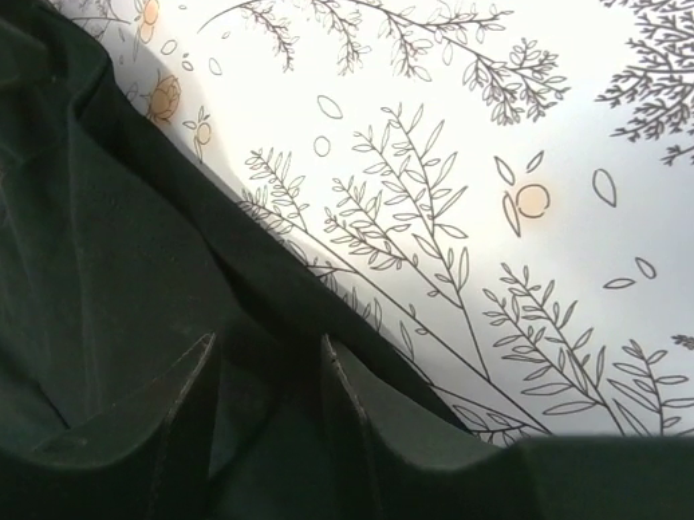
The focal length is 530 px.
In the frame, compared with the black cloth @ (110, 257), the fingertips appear lower.
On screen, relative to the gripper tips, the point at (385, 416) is lower.
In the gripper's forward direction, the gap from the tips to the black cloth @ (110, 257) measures 1.6 in.
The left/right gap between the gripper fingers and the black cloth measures 2.2 in left.
